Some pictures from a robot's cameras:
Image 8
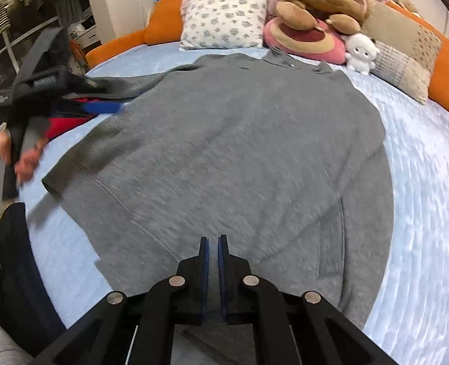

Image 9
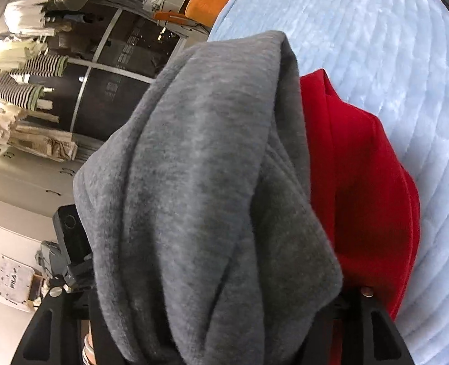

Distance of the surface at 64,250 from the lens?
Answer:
about 180 millimetres
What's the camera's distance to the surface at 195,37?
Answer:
about 1834 millimetres
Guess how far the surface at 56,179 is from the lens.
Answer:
about 1479 millimetres
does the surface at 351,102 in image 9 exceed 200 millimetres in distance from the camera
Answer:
no
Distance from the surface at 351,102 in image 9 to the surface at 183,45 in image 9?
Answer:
about 2444 millimetres
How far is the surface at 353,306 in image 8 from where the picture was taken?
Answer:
about 115 millimetres
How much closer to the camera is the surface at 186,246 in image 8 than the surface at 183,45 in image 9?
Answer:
1746 millimetres
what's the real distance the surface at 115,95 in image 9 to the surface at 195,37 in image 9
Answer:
about 1185 millimetres
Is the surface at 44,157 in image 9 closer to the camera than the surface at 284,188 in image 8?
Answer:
no
